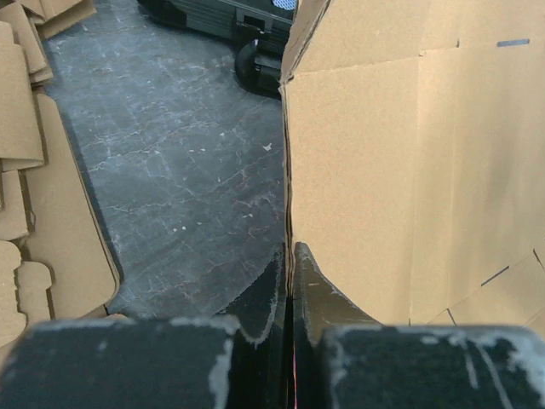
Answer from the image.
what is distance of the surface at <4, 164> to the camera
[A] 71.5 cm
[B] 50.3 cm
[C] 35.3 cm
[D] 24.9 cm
D
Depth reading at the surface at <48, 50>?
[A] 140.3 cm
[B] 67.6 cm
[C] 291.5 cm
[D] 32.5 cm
D
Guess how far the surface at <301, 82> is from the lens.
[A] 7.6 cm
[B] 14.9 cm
B
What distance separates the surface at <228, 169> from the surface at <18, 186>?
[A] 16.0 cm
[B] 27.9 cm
A
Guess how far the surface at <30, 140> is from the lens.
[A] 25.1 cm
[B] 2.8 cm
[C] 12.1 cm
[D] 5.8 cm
A
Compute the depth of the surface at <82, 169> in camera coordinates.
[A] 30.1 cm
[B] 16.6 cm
A
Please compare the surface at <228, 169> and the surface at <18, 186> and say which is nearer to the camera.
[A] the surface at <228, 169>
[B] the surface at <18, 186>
B
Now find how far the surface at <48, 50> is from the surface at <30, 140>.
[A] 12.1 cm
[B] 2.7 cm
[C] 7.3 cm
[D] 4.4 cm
A
